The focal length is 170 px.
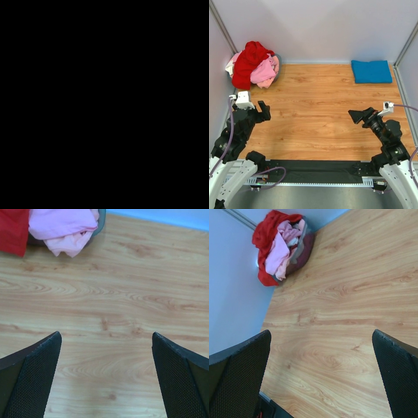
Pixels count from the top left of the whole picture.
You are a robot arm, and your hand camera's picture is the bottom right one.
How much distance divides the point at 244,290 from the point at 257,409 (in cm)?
55.4

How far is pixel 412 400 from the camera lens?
8.3cm

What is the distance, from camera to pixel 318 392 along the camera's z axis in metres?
0.410

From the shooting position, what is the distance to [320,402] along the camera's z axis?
15.53 inches

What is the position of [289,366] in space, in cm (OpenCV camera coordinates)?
(-7.8, 17.1, 54.7)

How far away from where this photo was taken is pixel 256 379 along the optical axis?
0.121 m

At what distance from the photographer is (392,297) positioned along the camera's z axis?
0.345 meters

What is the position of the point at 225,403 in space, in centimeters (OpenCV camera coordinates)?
(-4.3, 4.4, 8.5)

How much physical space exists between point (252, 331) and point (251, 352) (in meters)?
0.813

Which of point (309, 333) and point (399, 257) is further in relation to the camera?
point (309, 333)

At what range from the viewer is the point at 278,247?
677 mm

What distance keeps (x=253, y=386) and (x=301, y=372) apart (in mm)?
390

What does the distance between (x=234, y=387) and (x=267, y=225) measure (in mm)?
743

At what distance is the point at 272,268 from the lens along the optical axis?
0.711 meters

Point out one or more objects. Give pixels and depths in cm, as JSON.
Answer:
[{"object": "grey basket", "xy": [305, 246], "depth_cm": 69.7}]

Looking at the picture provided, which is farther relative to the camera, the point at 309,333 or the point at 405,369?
the point at 309,333

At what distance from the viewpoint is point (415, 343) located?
27.9cm

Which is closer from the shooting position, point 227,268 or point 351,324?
point 351,324
